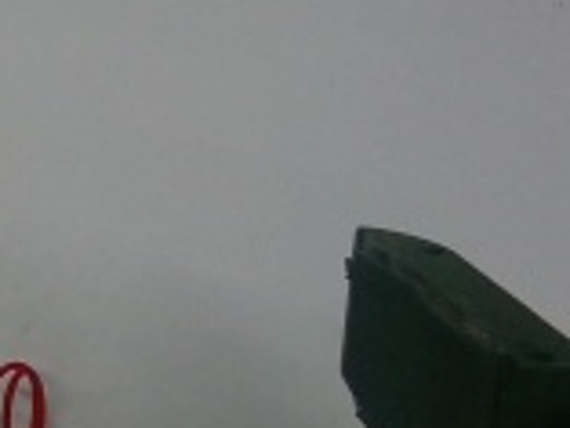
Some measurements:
Query: I'm trying to tell which is farther from the camera, the spot at pixel column 16, row 313 or the spot at pixel column 328, row 27. Reply in plain English.
Result: From the camera's viewpoint, the farther of the spot at pixel column 16, row 313 and the spot at pixel column 328, row 27 is the spot at pixel column 328, row 27.
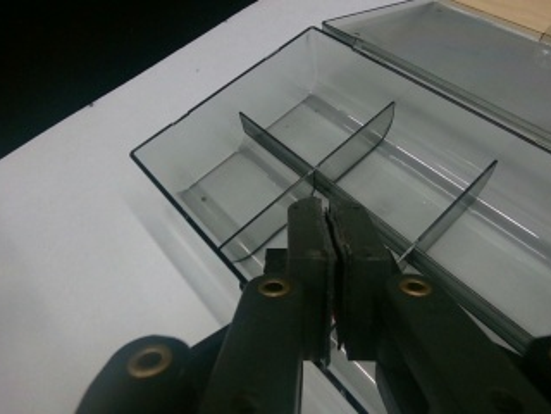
Query: I'm trying to tell which is farther from the camera, the spot at pixel column 317, row 94 or the spot at pixel column 248, row 256. Reply in plain English.
Result: From the camera's viewpoint, the farther of the spot at pixel column 317, row 94 and the spot at pixel column 248, row 256 is the spot at pixel column 317, row 94.
